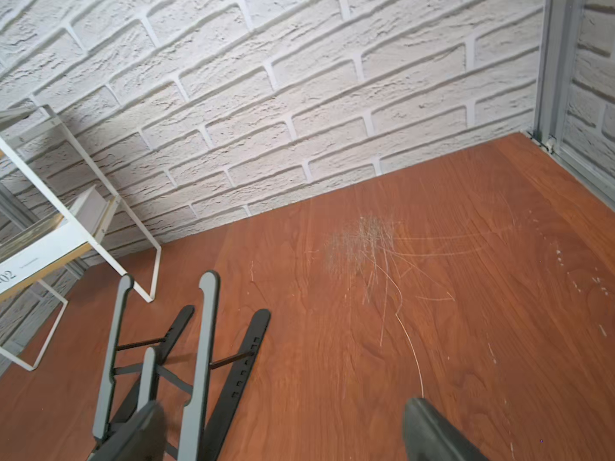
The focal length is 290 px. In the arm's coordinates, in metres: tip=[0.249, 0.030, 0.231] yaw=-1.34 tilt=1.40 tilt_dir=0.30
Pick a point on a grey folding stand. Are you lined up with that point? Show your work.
Grey folding stand: pixel (156, 357)
Going straight down, the gripper lands: below the image
Gap right in the image ≈ -0.251 m
Gap up in the image ≈ 0.179 m
Image right, in the arm's axes = (cos(yaw), sin(yaw)) = (cos(-1.34), sin(-1.34)) = (0.229, -0.973)
Image up, in the arm's axes = (-sin(yaw), cos(yaw)) = (0.973, 0.229)
Move = gap right · image right + gap up · image up = -0.251 · (0.229, -0.973) + 0.179 · (0.973, 0.229) = (0.117, 0.285) m
Target = tip + move = (0.249, 0.030) + (0.117, 0.285) = (0.366, 0.315) m
Distance to move = √(0.117² + 0.285²) = 0.308 m
Lined up (within 0.02 m)? 0.308 ≥ 0.02, so no
